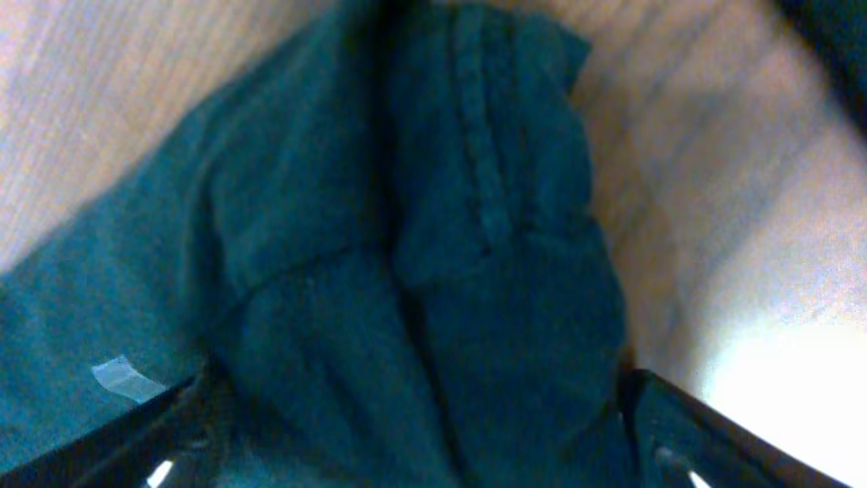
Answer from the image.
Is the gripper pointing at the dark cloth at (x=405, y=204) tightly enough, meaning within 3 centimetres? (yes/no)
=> No
